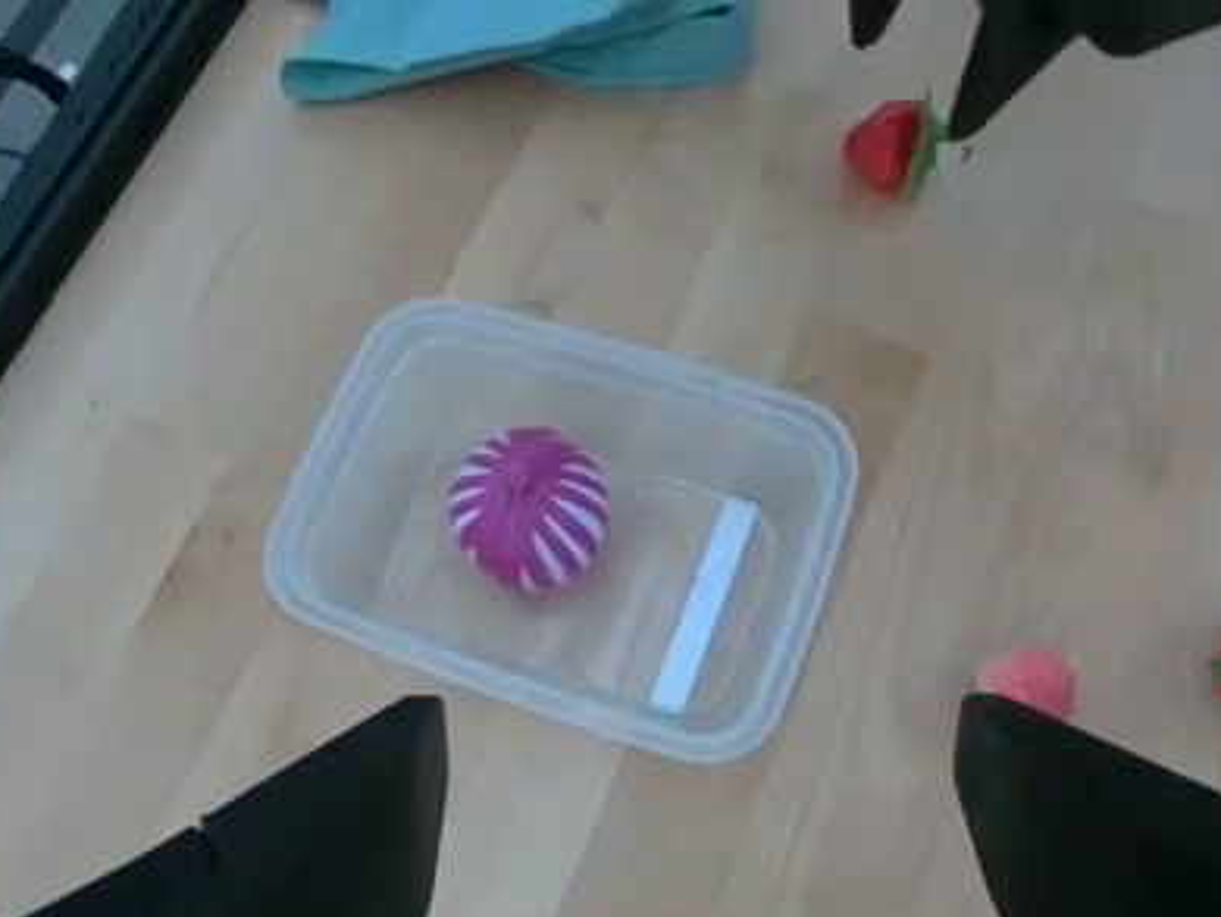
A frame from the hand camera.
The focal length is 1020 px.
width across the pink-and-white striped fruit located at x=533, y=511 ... 0.055 m
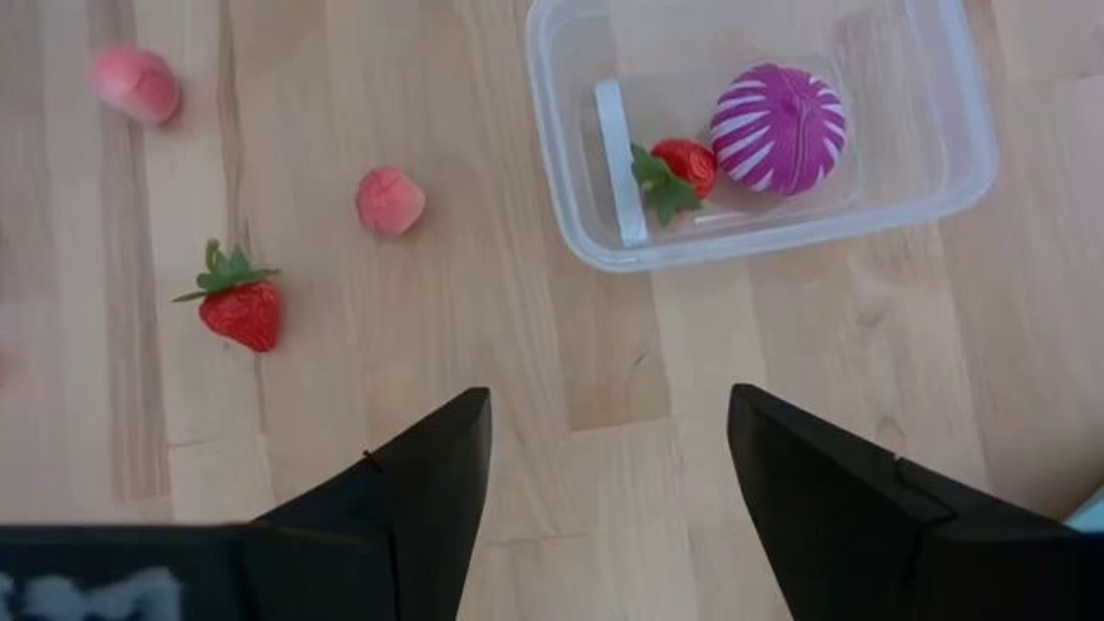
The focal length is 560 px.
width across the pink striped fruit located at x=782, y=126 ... 0.055 m
